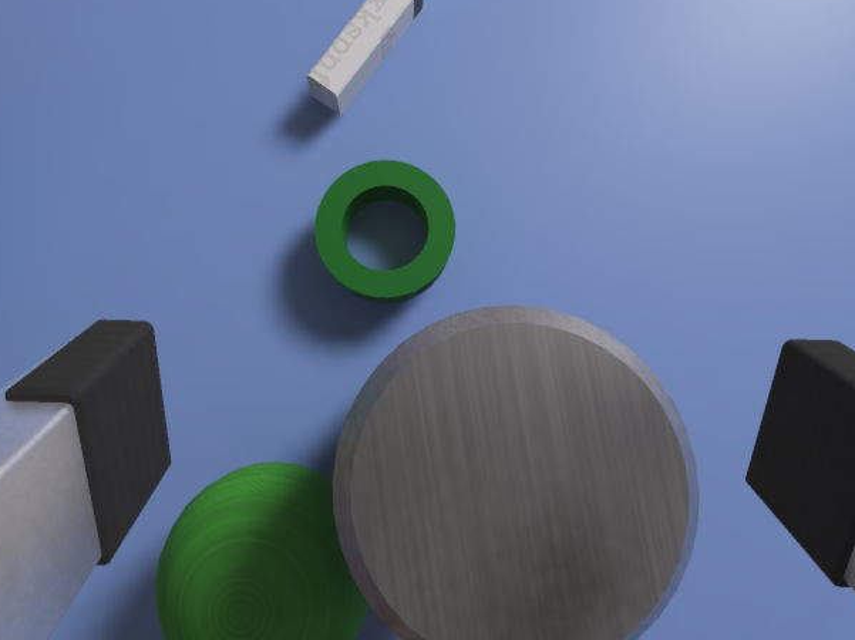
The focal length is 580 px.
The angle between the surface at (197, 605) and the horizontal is 23°.
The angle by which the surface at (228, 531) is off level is 37°.
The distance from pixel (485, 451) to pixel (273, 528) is 7.8 cm.
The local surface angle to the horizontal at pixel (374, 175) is 0°.
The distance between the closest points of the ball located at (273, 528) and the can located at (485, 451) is 0.6 cm.
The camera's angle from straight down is 6°.
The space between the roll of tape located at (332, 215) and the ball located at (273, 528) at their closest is 6.3 cm.
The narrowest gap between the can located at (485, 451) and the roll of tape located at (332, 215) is 1.8 cm.
